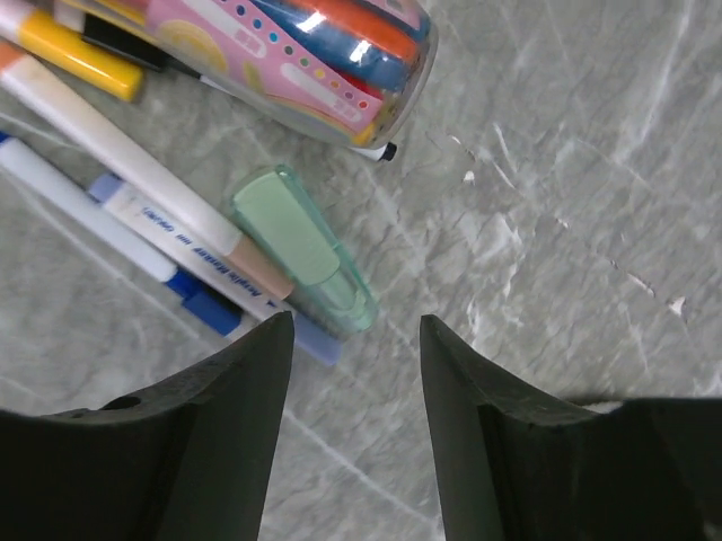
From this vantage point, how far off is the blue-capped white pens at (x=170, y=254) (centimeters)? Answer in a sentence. I'd say 17 cm.
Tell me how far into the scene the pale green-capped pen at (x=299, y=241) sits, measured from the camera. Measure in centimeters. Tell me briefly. About 17 cm.
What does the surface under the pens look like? It is grey with lighter, marble-like streaks and a few white scuffs.
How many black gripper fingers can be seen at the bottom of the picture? There are two black gripper fingers.
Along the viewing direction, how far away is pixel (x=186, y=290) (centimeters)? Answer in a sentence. I'd say 18 cm.
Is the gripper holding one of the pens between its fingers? No, there is nothing held between its fingers.
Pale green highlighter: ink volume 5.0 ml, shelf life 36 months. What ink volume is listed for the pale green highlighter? 5.0 ml
